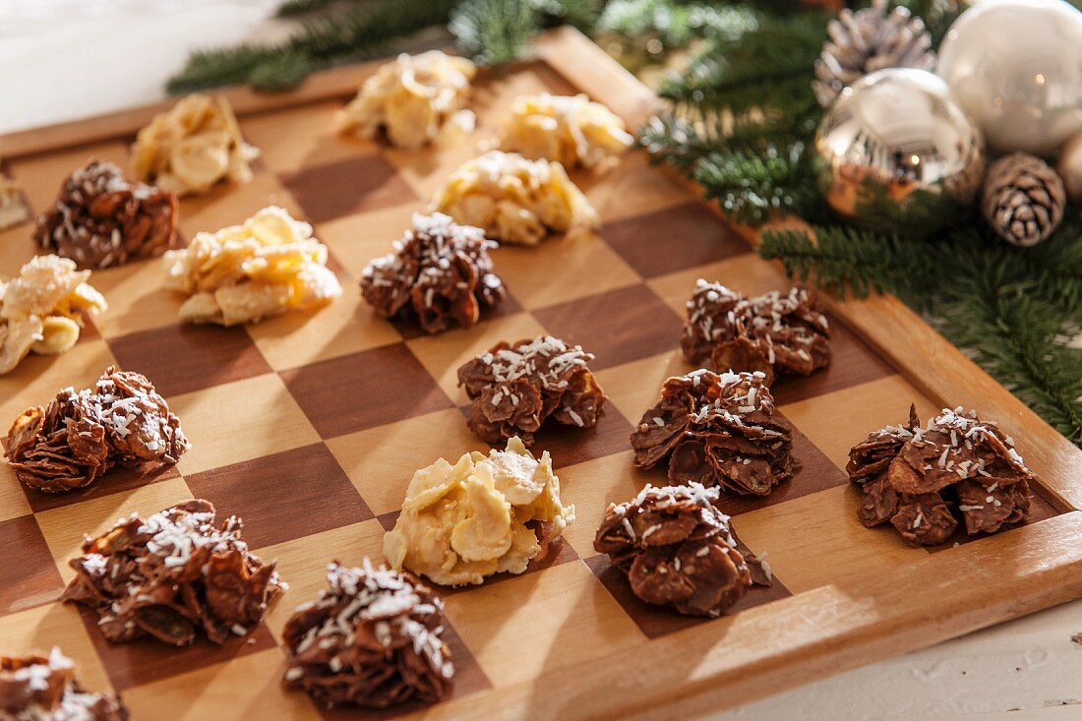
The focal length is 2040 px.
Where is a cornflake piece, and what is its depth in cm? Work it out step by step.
Pixel: (173, 577)
Opposite edges: (72, 579), (283, 583)
Span in pixels = √((283 − 72)² + (583 − 579)²) = 211 px
Actual span ≈ 5.7 cm
Distance from the camera = focal length × actual span ÷ span in pixels = 2040 × 5.7 ÷ 211 = 55.1 cm
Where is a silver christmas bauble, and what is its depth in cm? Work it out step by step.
Pixel: (899, 152)
Opposite edges: (823, 118), (977, 190)
Span in pixels = √((977 − 823)² + (190 − 118)²) = 170 px
Actual span ≈ 5.7 cm
Distance from the camera = focal length × actual span ÷ span in pixels = 2040 × 5.7 ÷ 170 = 68.4 cm
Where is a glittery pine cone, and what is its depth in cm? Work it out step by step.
Pixel: (1023, 200)
Opposite edges: (1012, 153), (1034, 245)
Span in pixels = √((1034 − 1012)² + (245 − 153)²) = 95 px
Actual span ≈ 3.2 cm
Distance from the camera = focal length × actual span ÷ span in pixels = 2040 × 3.2 ÷ 95 = 68.7 cm
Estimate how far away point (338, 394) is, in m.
0.639
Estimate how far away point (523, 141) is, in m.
0.769
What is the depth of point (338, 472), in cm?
60.2
